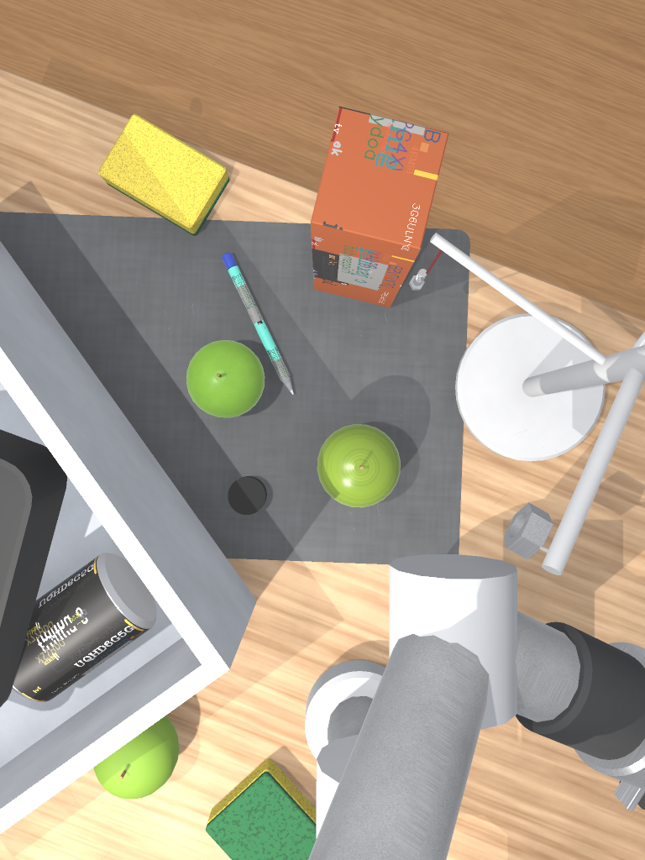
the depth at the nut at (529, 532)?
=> Around 14.1 in
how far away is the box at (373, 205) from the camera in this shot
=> Around 15.7 in
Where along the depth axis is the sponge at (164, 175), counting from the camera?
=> Around 22.0 in
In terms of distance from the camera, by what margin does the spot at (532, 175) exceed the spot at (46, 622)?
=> Around 34.6 in
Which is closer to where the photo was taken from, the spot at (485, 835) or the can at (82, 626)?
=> The can at (82, 626)
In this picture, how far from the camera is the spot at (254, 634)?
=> Around 22.8 in
